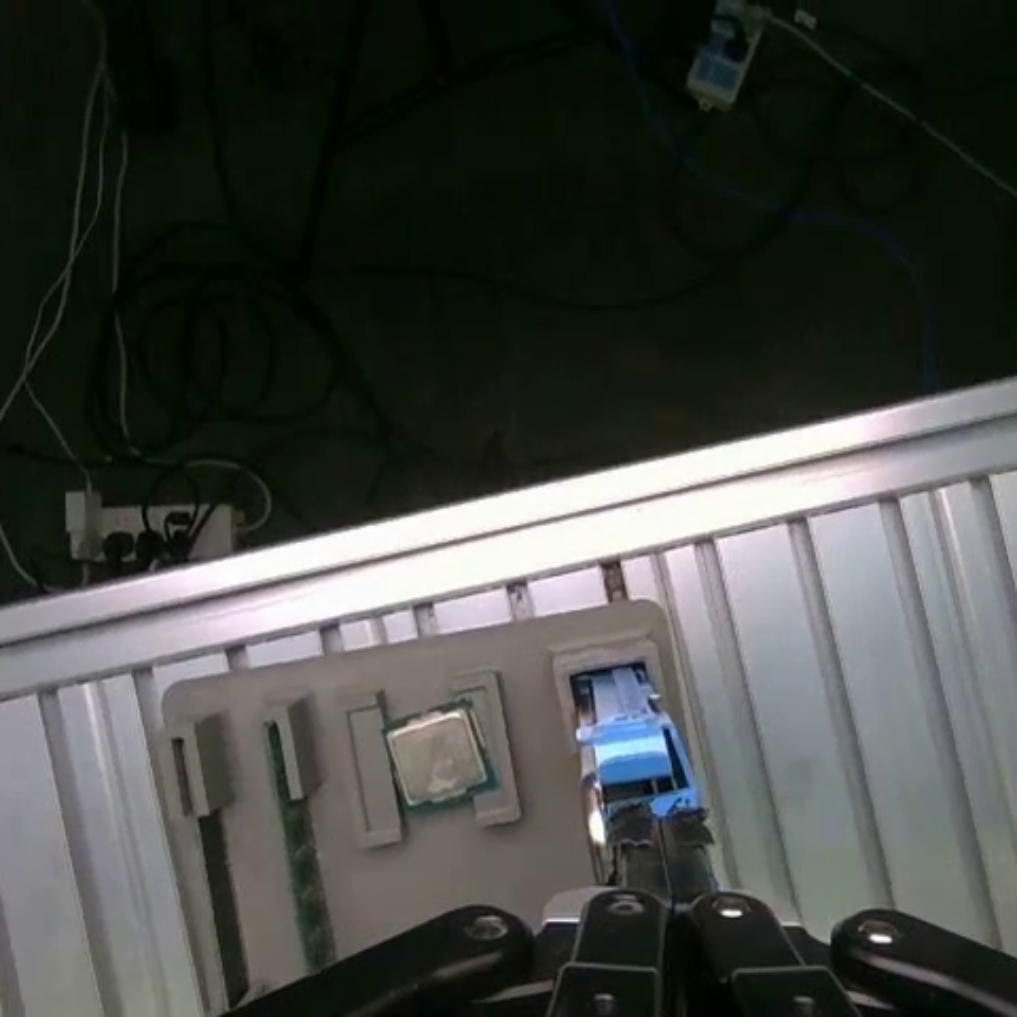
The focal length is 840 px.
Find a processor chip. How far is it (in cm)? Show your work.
Position in the image: (439, 753)
Edges: (425, 714), (452, 801)
Apparent size = sqrt((452 - 425)**2 + (801 - 714)**2) = 91 px
Physical size ~ 3.5 cm
Depth = focal length * physical size / apparent size = 840 * 3.5 / 91 = 32.3 cm
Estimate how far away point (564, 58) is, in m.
1.154
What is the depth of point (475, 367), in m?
1.147
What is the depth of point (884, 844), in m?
0.342
